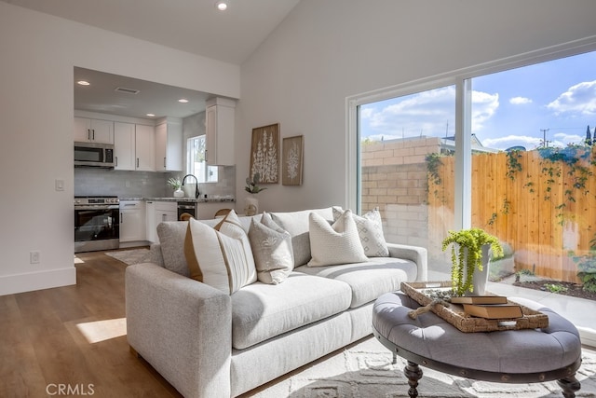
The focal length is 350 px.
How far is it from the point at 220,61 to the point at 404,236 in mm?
3634

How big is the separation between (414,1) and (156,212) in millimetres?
4900

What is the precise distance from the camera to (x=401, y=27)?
348cm

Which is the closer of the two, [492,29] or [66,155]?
[492,29]

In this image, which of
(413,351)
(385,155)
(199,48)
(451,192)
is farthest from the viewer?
(199,48)

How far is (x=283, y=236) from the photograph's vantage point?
2453 millimetres

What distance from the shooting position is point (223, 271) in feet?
6.26

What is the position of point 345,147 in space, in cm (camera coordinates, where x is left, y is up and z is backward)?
(-53, 58, -399)

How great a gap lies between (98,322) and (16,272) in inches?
63.2

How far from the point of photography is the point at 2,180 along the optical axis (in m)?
3.59

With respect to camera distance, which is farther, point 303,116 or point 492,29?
point 303,116

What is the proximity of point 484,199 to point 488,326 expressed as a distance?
1888 millimetres

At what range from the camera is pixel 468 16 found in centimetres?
301

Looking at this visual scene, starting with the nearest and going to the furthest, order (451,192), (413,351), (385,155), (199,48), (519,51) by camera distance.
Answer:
(413,351), (519,51), (451,192), (385,155), (199,48)

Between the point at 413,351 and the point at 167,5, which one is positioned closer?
the point at 413,351

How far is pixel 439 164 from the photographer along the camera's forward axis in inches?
132

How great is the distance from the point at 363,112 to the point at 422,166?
0.96 meters

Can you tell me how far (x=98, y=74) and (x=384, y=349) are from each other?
426 cm

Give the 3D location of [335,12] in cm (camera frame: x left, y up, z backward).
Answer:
(-44, 215, -409)

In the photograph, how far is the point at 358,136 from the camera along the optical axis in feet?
13.2

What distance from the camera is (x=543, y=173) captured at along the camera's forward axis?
2.73 m

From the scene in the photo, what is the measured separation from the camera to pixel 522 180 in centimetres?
284

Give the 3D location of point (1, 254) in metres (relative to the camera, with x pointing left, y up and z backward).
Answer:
(3.01, -0.57, -3.60)
